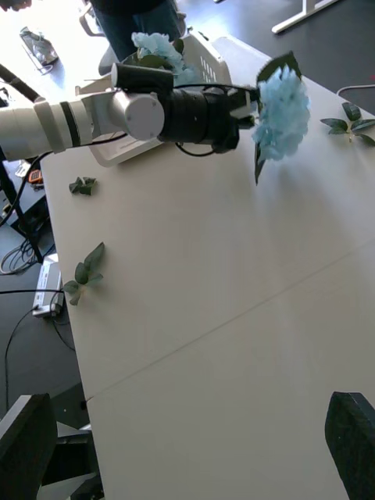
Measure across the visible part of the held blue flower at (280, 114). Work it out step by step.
True size ~ 8.9 cm
Endpoints: (260, 112), (309, 118)
Size in pixels = sqrt((309 - 260)**2 + (118 - 112)**2) = 49 px
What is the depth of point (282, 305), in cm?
47.2
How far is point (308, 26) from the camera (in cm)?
232.2
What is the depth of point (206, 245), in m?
0.574
